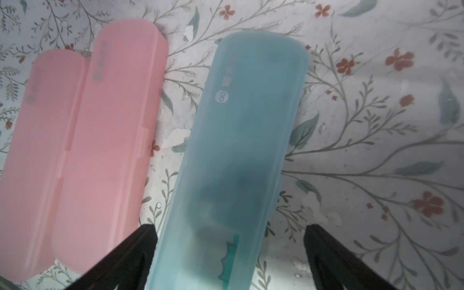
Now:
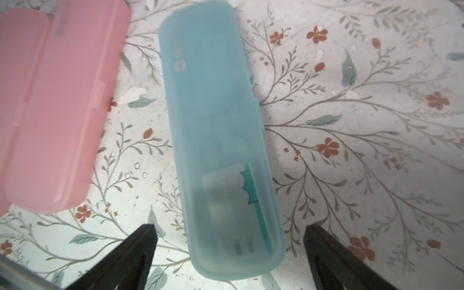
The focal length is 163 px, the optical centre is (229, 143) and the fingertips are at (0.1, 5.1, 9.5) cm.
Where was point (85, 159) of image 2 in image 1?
[132, 212]
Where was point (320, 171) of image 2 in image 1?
[419, 235]
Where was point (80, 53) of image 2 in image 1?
[120, 96]
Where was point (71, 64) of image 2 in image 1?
[112, 109]
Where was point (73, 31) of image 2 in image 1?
[112, 72]
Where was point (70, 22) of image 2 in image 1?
[108, 62]
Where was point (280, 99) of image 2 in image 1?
[357, 142]
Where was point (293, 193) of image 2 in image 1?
[385, 262]
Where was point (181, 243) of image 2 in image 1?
out of view
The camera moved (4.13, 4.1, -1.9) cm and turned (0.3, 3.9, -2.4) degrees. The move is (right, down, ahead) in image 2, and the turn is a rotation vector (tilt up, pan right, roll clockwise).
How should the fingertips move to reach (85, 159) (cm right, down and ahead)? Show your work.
In image 1: (132, 212)
Lens distortion: small
Corrected for the turn = (132, 212) rotated by (-0.3, -3.9, 2.4) degrees = (113, 212)
Shift in y = 212 - 159 = 53 px
Pixels from centre = 212 - 143 = 69 px
Depth = (focal length * move down - pixels from centre * move ahead) / shift = (163 * 4.1 - 69 * (-1.9)) / 53 = (668.3 - (-131.1)) / 53 = 799.4 / 53 = 15.1 cm
Right of the camera = (x - centre x) * depth / focal length = (85 - 229) * 15.1 / 163 = -13.3 cm
Down from the camera = (y - centre y) * depth / focal length = (159 - 143) * 15.1 / 163 = 1.5 cm
From the fingertips = (right, down, depth) - fingertips = (-13.3, 1.5, 15.1) - (0.1, 5.1, 9.5) = (-13.4, -3.6, 5.6) cm
Would the fingertips close on that exact spot? no
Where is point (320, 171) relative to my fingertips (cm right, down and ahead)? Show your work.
In image 1: (419, 235)
Lens distortion: small
Corrected for the turn = (419, 235) rotated by (-0.3, -3.9, 2.4) degrees = (392, 237)
Shift in x = 392 - 320 = 72 px
Pixels from centre = 392 - 229 = 163 px
Depth = (focal length * move right - pixels from centre * move ahead) / shift = (163 * 4.13 - 163 * (-1.9)) / 72 = (673.19 - (-309.7)) / 72 = 982.89 / 72 = 13.7 cm
Right of the camera = (x - centre x) * depth / focal length = (320 - 229) * 13.7 / 163 = 7.6 cm
Down from the camera = (y - centre y) * depth / focal length = (171 - 143) * 13.7 / 163 = 2.4 cm
From the fingertips = (right, down, depth) - fingertips = (7.6, 2.4, 13.7) - (0.1, 5.1, 9.5) = (7.5, -2.7, 4.2) cm
Would the fingertips close on that exact spot? no
